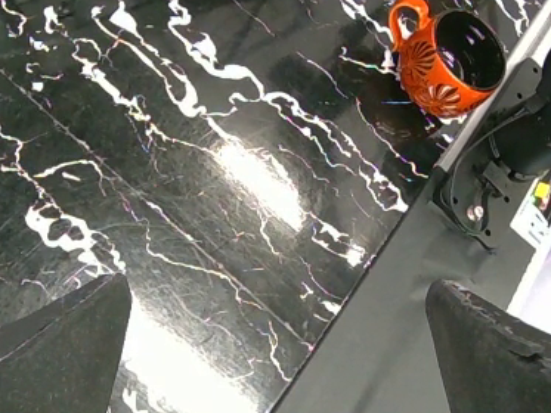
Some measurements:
Is the point at 491,376 nearer the camera than the point at 429,393, or is it the reverse?
(A) the point at 429,393 (B) the point at 491,376
(B) the point at 491,376

From this vantage point, how far off is the point at 319,360?
(A) 10.8 inches (B) 15.8 inches
(B) 15.8 inches

I need to know which is nearer the camera, the point at 115,303 or the point at 313,65.
(A) the point at 313,65 (B) the point at 115,303
(B) the point at 115,303

